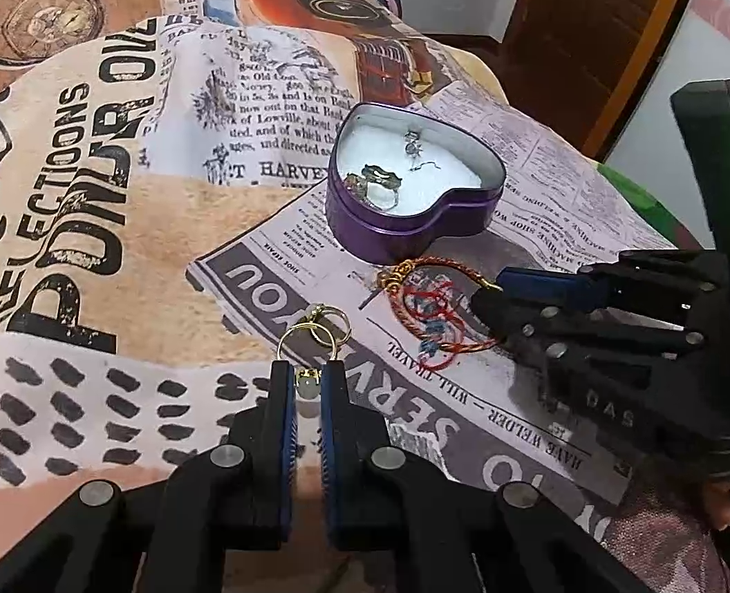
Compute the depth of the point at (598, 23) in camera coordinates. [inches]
Approximately 53.7 inches.
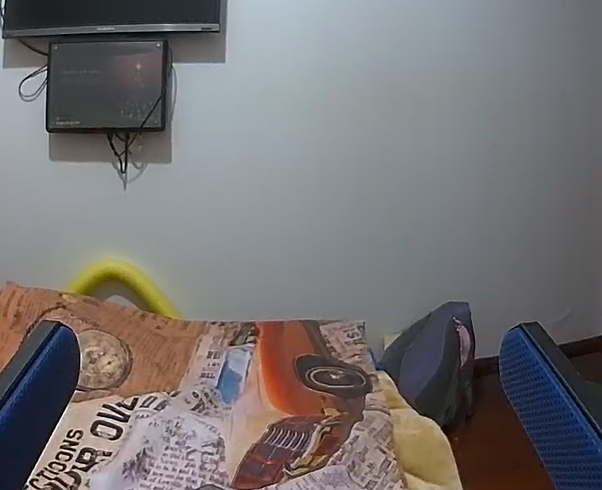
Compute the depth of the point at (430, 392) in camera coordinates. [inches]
Approximately 60.3 inches.
